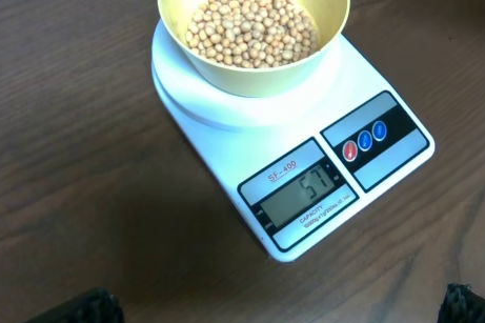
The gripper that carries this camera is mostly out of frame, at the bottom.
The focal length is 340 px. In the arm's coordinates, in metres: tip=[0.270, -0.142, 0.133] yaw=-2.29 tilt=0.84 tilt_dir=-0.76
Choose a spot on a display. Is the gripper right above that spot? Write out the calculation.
Display: pixel (296, 195)
Going straight down, the gripper lands at: (271, 320)
Gap right in the image ≈ 0.015 m
Gap up in the image ≈ 0.081 m
Image right, in the arm's axes = (cos(yaw), sin(yaw)) = (cos(-2.29), sin(-2.29)) = (-0.659, -0.752)
Image up, in the arm's axes = (-sin(yaw), cos(yaw)) = (0.752, -0.659)
Move = gap right × image right + gap up × image up = 0.015 × (-0.659, -0.752) + 0.081 × (0.752, -0.659) = (0.051, -0.065) m
Goal = tip + move = (0.270, -0.142) + (0.051, -0.065) = (0.321, -0.207) m
Distance to move = √(0.051² + (-0.065)²) = 0.083 m
Lined up (within 0.02 m)? 0.083 ≥ 0.02, so no
